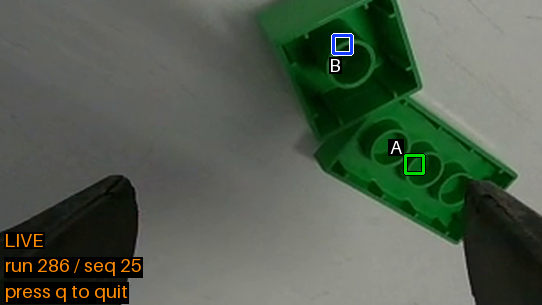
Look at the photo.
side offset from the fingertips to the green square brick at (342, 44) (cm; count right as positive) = +1
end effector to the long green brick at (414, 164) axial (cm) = 4
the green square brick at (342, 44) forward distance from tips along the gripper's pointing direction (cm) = 3
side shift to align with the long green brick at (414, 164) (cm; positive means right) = +3
